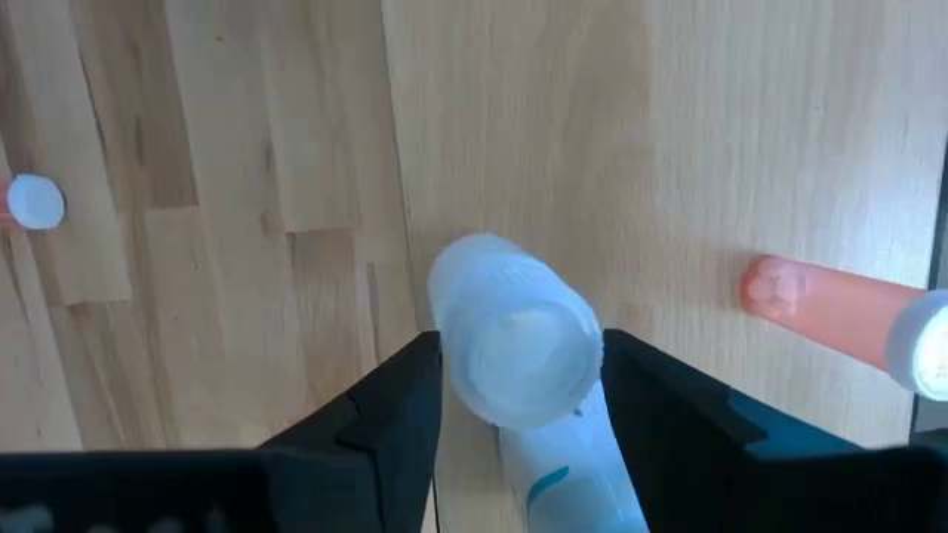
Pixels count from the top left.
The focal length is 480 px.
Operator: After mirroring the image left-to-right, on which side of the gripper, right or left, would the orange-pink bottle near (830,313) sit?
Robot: Left.
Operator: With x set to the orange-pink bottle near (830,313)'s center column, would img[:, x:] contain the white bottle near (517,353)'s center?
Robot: No.
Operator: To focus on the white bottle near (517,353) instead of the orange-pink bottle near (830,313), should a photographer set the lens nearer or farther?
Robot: Nearer.
